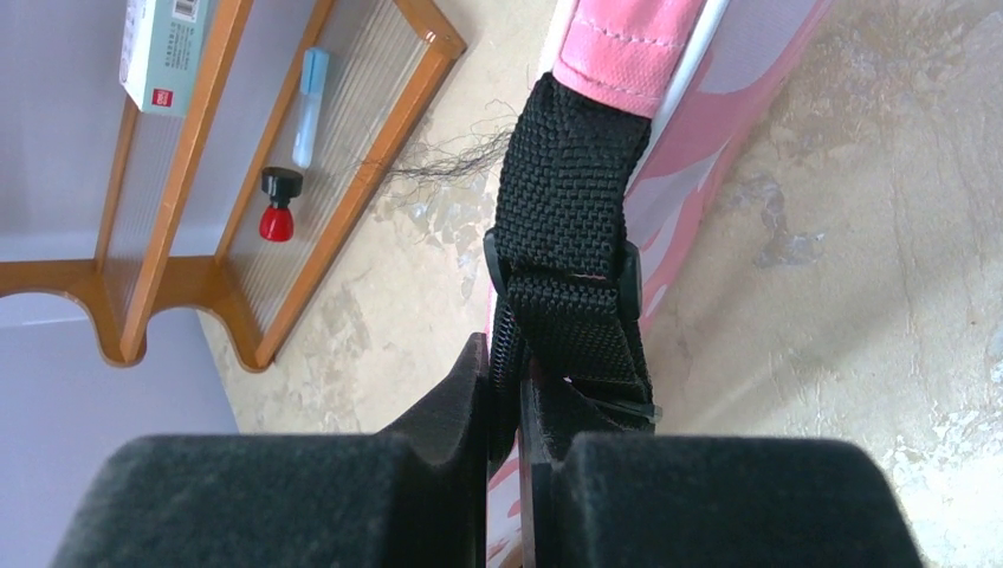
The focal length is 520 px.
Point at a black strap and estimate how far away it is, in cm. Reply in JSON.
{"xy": [558, 251], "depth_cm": 9.3}
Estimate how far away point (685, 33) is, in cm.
8.5
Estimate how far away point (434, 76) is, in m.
0.41
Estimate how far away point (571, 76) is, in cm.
8.9
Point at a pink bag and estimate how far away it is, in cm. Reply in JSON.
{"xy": [687, 62], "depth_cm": 8.6}
